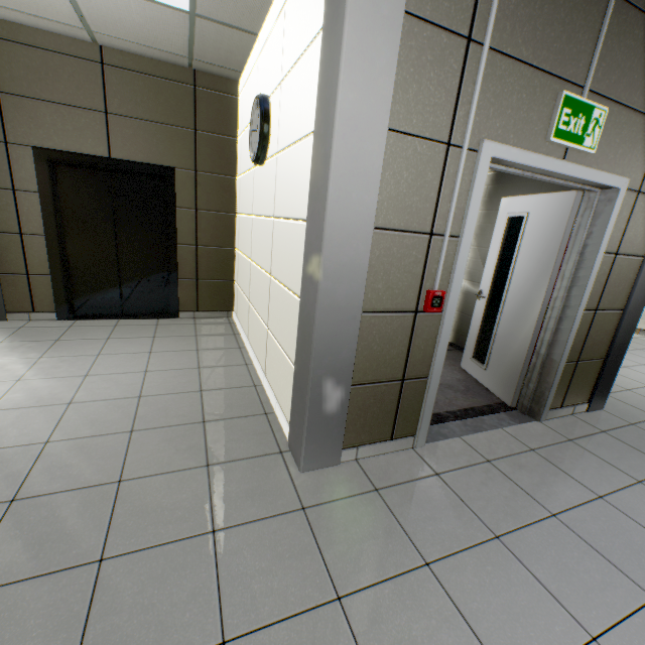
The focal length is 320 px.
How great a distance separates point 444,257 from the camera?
2.09 metres

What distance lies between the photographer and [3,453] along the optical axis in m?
2.06

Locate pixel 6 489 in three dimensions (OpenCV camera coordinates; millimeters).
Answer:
(-1780, 940, 1817)

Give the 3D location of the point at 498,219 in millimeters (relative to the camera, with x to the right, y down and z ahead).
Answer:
(1996, -1172, 3660)

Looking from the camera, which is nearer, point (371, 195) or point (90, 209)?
point (371, 195)

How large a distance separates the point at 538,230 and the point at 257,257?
279 centimetres

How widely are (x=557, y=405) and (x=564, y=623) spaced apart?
85.9 inches

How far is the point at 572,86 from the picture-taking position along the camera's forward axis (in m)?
2.05

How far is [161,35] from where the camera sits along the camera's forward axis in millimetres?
3354

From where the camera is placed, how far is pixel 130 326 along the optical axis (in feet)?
14.5

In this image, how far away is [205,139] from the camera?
14.3ft

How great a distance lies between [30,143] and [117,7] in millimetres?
1880

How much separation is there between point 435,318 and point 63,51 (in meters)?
4.94

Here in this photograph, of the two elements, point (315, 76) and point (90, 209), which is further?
point (90, 209)

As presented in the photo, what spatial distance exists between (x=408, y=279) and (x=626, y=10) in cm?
217

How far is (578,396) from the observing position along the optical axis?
3.28 meters

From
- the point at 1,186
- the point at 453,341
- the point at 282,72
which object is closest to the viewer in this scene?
the point at 282,72

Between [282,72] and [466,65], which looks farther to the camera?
[282,72]

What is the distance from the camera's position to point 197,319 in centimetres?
495

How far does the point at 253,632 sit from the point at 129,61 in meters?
5.42

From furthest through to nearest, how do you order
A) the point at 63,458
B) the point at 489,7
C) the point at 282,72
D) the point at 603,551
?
the point at 282,72 → the point at 63,458 → the point at 603,551 → the point at 489,7

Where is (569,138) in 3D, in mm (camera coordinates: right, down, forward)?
(1639, -1219, 2137)

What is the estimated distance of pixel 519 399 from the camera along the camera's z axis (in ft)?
10.8
